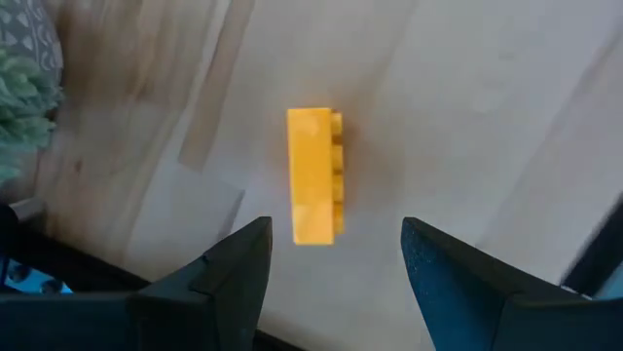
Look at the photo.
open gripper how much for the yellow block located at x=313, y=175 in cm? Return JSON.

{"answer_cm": 2.7}

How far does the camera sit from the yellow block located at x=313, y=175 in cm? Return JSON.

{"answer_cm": 14.9}

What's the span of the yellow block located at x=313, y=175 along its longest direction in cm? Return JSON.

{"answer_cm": 6.7}

